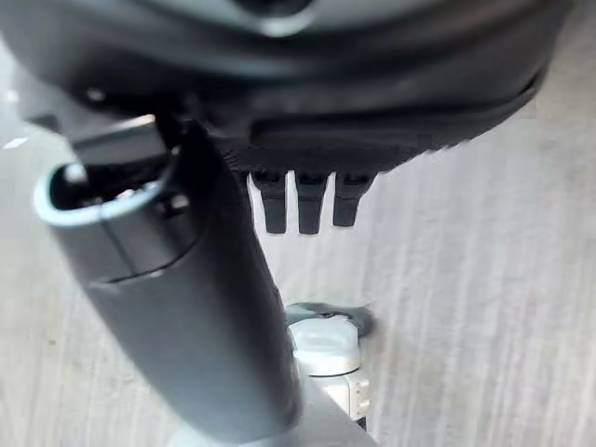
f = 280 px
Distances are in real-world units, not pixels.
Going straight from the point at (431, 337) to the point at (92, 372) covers 35 inches.
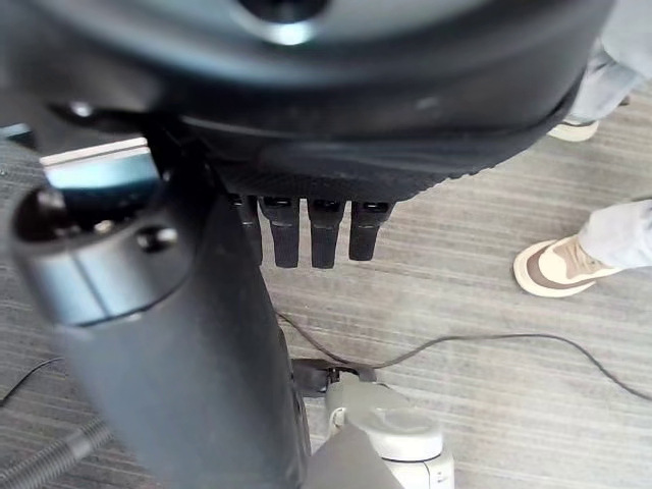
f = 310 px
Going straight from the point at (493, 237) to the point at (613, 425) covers 16 inches.
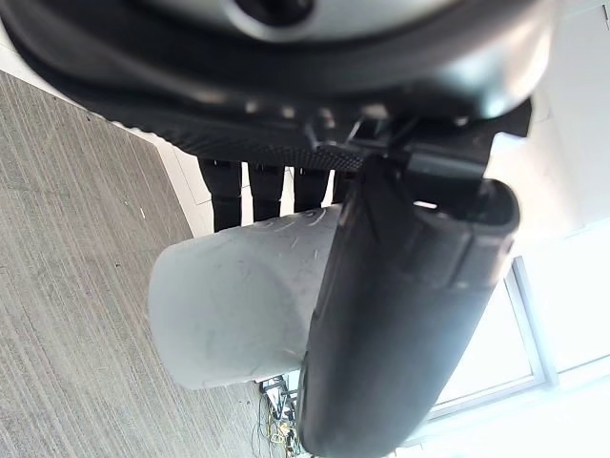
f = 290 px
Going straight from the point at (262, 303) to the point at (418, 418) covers 2 inches.
